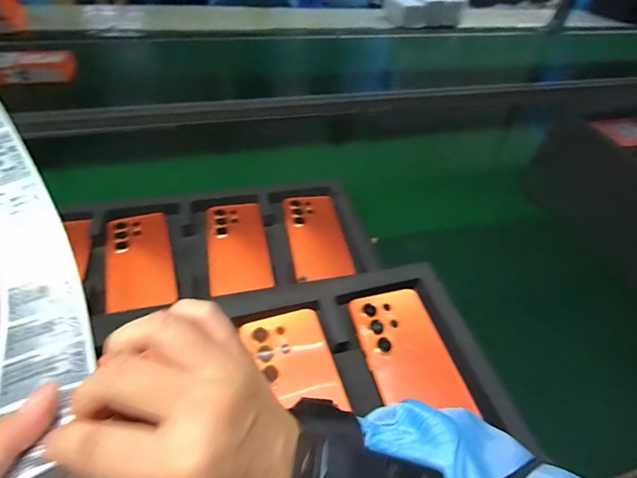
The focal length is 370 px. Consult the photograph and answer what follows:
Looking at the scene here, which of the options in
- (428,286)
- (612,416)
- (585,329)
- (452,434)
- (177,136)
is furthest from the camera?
(177,136)

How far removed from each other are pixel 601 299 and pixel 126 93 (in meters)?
1.606

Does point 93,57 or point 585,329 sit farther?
point 93,57

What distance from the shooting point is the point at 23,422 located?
6.34 inches

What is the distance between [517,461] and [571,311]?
65.1cm

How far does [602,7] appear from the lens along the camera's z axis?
5.292ft

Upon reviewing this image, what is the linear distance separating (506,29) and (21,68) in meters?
1.614

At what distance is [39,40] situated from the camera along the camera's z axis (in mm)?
1081

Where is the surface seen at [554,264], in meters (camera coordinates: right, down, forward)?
(0.494, 0.054, 0.784)

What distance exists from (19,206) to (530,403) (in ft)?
2.948

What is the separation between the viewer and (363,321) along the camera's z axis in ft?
1.263

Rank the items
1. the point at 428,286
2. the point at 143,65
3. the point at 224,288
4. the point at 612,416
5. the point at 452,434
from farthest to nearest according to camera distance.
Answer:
the point at 143,65 → the point at 612,416 → the point at 224,288 → the point at 428,286 → the point at 452,434

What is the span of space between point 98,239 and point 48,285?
282 millimetres

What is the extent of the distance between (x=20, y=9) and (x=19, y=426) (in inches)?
57.04

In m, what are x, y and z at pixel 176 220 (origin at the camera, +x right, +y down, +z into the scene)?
(-0.204, -0.026, 0.537)

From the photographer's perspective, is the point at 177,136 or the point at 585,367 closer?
the point at 585,367

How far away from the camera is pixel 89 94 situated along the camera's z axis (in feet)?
4.372

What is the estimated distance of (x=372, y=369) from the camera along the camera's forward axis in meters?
0.356

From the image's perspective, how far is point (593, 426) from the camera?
0.655 m

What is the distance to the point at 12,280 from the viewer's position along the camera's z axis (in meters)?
0.253

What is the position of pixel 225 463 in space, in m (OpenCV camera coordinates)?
(-0.036, 0.087, 0.145)

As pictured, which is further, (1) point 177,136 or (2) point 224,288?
(1) point 177,136

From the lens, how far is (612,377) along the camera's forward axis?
64.7cm
